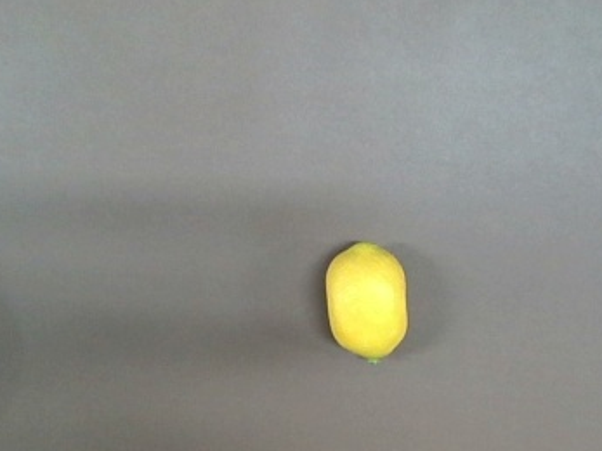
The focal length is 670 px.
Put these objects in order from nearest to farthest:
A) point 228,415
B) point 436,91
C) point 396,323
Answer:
point 396,323 → point 436,91 → point 228,415

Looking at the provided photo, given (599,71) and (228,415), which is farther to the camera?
(228,415)

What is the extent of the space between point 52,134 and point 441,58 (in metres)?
0.291

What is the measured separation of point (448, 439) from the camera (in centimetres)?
52.0

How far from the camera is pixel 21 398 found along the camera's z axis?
1.837 ft

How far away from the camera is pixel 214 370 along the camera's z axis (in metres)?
0.538

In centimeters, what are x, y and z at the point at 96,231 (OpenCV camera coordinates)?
(-15.4, 0.6, 53.5)

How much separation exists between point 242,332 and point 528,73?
0.950 ft

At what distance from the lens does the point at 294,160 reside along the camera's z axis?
1.675ft

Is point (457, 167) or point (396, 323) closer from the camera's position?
point (396, 323)

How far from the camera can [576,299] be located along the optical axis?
0.495 meters

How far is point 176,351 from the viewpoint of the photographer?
539 millimetres

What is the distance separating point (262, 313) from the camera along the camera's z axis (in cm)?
52.7

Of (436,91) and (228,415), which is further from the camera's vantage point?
(228,415)

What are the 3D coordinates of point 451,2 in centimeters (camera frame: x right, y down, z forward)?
(10.8, -15.7, 48.3)

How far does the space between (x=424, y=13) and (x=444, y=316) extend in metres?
0.223

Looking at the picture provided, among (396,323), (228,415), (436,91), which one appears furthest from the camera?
(228,415)

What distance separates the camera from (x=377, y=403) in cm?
52.4

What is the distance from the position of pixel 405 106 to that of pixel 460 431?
0.258 m

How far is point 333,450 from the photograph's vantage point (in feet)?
1.749

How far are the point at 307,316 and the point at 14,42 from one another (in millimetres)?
291

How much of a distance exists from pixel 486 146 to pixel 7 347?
406 millimetres

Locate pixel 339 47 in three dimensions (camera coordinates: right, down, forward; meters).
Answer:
(0.029, -0.126, 0.497)
